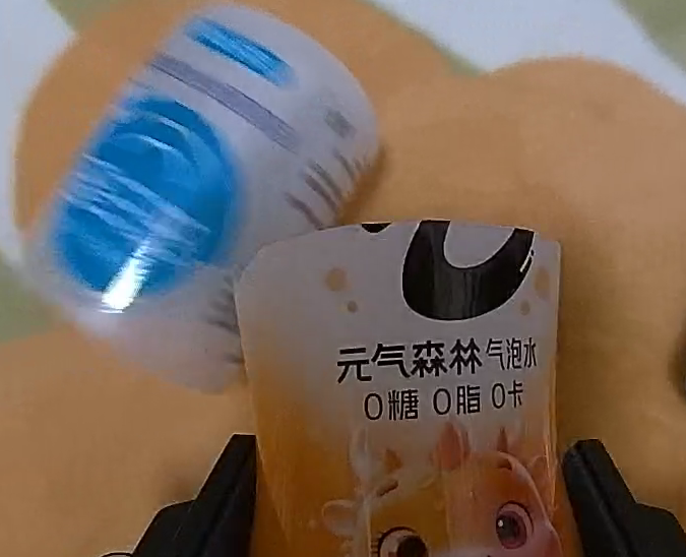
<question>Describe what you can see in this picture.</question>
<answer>A black gripper is at the bottom of the picture, around a white and orange drink container with Chinese writing and a cartoon character on it. A blurry white container with blue markings lies behind it. Both are seen against a cloth patterned in orange, green and white.</answer>
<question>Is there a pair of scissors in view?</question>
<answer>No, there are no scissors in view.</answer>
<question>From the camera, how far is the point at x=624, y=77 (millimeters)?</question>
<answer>170 mm.</answer>
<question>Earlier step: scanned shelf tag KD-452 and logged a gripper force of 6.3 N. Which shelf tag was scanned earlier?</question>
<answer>The shelf tag scanned earlier was KD-452.</answer>
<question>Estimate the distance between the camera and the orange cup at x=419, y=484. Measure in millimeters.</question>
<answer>79 mm.</answer>
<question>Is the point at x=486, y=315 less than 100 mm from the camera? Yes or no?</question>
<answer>Yes.</answer>
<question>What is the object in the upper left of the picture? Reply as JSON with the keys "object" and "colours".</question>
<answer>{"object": "rounded container lying on its side", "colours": ["white", "blue"]}</answer>
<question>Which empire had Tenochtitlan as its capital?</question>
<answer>The Aztec Empire</answer>
